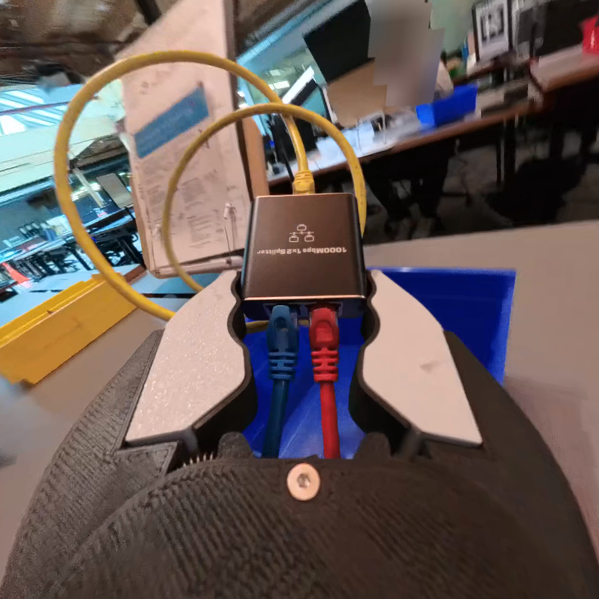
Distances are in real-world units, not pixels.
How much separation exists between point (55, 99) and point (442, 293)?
6389 millimetres

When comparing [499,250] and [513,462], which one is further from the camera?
[499,250]

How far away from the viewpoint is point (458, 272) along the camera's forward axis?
0.217m

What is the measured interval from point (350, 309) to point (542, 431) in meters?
0.203

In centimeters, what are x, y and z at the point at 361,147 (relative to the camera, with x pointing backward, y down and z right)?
(-160.5, -91.9, 37.5)

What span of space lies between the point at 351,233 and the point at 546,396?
8.94 inches

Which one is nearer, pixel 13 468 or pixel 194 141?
pixel 194 141

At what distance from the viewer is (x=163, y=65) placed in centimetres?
46.5

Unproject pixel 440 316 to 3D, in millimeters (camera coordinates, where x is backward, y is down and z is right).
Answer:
(-249, 14, 130)

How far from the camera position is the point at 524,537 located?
0.046m

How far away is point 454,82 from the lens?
102.50 inches

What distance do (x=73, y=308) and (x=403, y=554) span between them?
78.6 cm

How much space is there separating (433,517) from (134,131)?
703mm

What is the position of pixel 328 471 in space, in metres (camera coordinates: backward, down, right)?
(-0.053, 0.032, 0.006)

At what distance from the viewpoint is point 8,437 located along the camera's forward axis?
47.3 centimetres

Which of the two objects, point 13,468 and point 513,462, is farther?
point 13,468

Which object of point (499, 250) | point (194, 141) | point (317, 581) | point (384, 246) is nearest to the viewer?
point (317, 581)

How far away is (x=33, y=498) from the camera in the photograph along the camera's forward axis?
1.127ft

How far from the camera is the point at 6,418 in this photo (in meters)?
0.526

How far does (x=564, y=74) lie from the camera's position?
3.095 ft

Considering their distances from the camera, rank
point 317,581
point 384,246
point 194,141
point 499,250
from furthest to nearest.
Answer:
point 384,246, point 499,250, point 194,141, point 317,581

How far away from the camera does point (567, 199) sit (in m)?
1.591

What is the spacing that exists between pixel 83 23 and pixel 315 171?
561.3 cm
